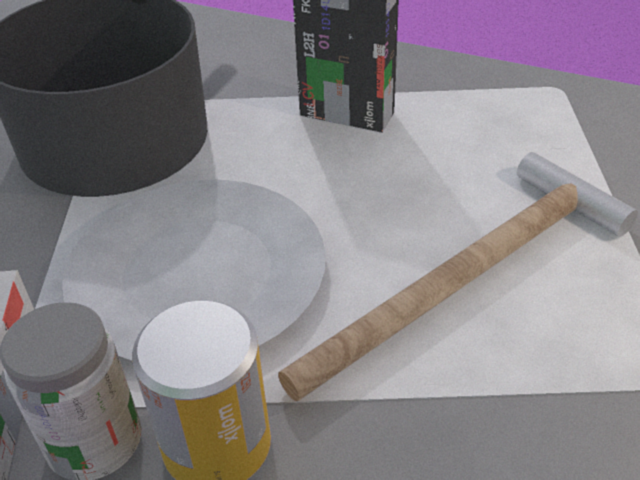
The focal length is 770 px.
the jar @ (71, 390) camera range: 44.9 cm.
the spot at pixel (261, 285) z-depth: 63.1 cm.
the can @ (204, 391) camera distance: 43.0 cm.
sensor-to-plate @ (197, 257) distance: 65.8 cm.
